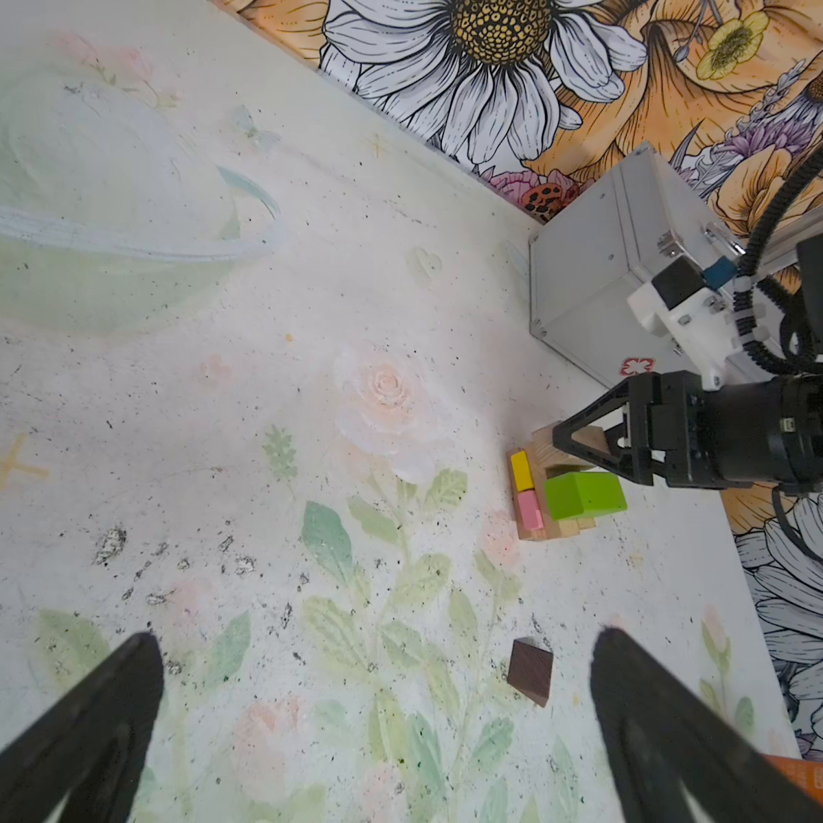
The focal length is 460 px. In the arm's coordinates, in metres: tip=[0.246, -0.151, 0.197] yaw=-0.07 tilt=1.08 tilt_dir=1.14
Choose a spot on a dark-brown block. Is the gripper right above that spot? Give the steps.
Dark-brown block: at (531, 662)
Where the gripper would land: (170, 670)
Offset right in the image ~ 0.249 m
Offset up in the image ~ 0.001 m
Image right, in the arm's axes = (cos(yaw), sin(yaw)) = (cos(-0.07), sin(-0.07)) = (0.998, -0.070)
Image up, in the arm's axes = (-sin(yaw), cos(yaw)) = (0.070, 0.998)
Move = offset right * image right + offset up * image up = 0.249 * (0.998, -0.070) + 0.001 * (0.070, 0.998) = (0.249, -0.016) m
New position = tip + move = (0.246, -0.151) + (0.249, -0.016) = (0.495, -0.167) m
Distance to move = sqrt(0.249**2 + (-0.016)**2) = 0.250 m
Lined up (within 0.02 m)? 0.250 >= 0.02, so no
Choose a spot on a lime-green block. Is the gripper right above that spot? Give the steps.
Lime-green block: at (582, 493)
Where the gripper would land: (170, 670)
Offset right in the image ~ 0.253 m
Offset up in the image ~ 0.105 m
Image right, in the arm's axes = (cos(yaw), sin(yaw)) = (cos(-0.07), sin(-0.07)) = (0.998, -0.070)
Image up, in the arm's axes = (-sin(yaw), cos(yaw)) = (0.070, 0.998)
Move = offset right * image right + offset up * image up = 0.253 * (0.998, -0.070) + 0.105 * (0.070, 0.998) = (0.260, 0.087) m
New position = tip + move = (0.246, -0.151) + (0.260, 0.087) = (0.506, -0.064) m
Distance to move = sqrt(0.260**2 + 0.087**2) = 0.274 m
Lined up (within 0.02 m)? 0.274 >= 0.02, so no
